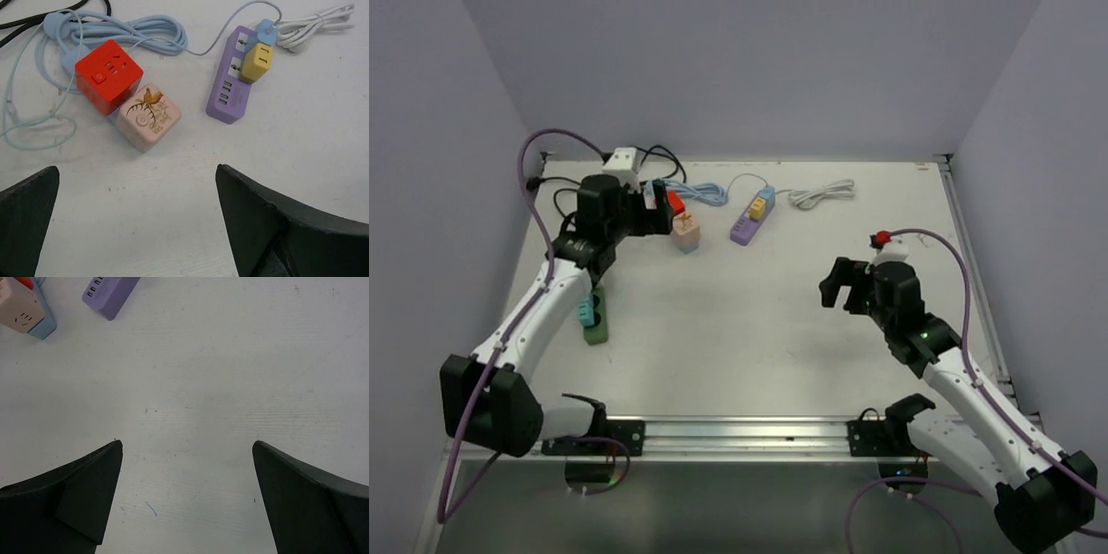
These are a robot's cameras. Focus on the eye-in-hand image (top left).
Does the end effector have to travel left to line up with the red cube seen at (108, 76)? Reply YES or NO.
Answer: YES
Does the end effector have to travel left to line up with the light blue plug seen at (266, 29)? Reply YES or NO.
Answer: NO
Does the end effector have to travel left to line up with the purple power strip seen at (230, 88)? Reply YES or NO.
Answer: NO
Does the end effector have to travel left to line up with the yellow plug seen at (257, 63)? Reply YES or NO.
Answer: NO
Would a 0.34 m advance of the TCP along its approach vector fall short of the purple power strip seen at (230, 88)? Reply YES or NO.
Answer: NO
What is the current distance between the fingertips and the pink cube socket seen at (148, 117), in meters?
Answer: 0.16
